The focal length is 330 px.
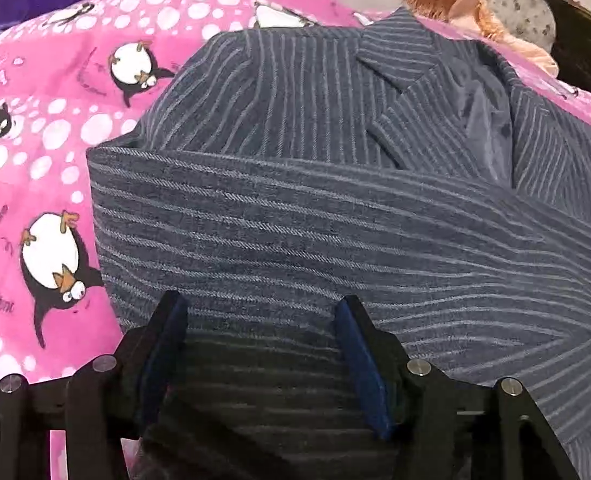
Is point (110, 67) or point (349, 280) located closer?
point (349, 280)

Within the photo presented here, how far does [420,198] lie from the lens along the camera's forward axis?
0.438ft

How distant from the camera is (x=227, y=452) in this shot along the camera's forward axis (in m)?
0.089

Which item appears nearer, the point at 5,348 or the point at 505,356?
the point at 5,348

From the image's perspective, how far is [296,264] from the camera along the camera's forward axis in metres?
0.123

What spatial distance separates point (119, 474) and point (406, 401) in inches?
2.59

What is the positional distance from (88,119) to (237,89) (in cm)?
8.9

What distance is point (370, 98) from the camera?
7.09 inches

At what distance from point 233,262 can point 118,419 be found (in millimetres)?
69

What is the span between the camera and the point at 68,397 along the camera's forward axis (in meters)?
0.057

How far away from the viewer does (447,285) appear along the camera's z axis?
0.452 feet

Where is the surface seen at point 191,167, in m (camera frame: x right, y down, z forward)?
(-0.036, -0.025, 0.111)

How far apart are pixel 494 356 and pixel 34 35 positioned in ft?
1.229

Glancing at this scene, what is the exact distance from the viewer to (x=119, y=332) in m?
0.109

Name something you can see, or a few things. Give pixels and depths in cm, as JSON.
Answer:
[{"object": "grey pinstriped woollen suit jacket", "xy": [372, 216], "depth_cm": 12.8}]

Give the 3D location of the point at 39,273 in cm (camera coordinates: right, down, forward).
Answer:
(-10.5, 1.5, 10.8)

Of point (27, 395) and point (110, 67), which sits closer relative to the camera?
point (27, 395)

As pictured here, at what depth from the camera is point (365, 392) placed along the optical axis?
8.4 cm
